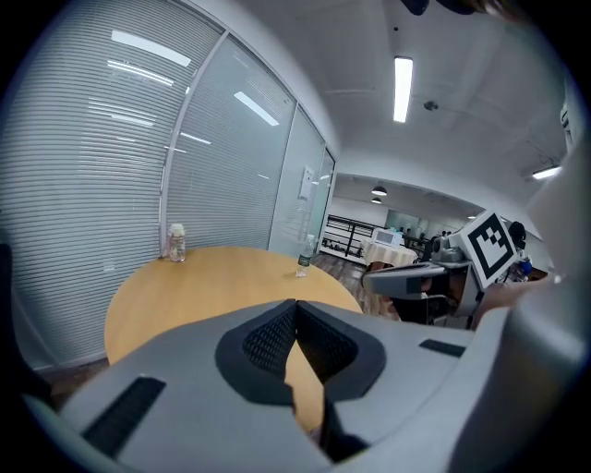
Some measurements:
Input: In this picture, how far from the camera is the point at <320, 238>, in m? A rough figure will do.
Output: About 3.5 m.
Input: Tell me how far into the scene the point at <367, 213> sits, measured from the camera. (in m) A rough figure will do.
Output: About 4.4 m.
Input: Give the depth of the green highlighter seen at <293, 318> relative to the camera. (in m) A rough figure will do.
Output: I don't see any green highlighter in this image.
